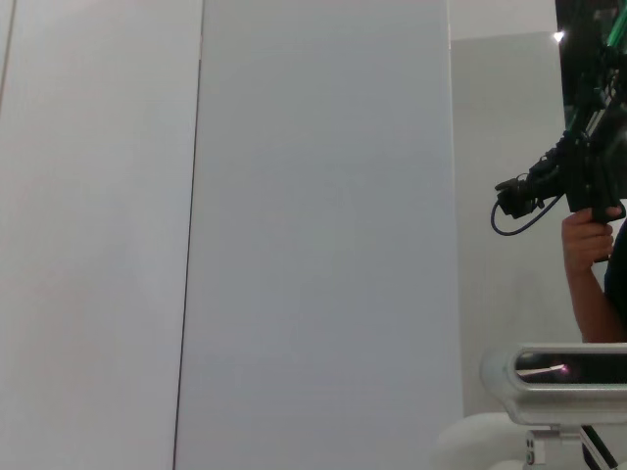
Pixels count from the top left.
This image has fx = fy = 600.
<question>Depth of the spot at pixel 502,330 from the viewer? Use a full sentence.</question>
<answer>The spot at pixel 502,330 appears at a camera distance of 5.1 feet.</answer>
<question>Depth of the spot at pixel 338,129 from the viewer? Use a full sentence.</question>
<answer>The spot at pixel 338,129 appears at a camera distance of 3.0 feet.</answer>
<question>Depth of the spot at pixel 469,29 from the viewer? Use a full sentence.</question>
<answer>The spot at pixel 469,29 appears at a camera distance of 6.1 feet.</answer>
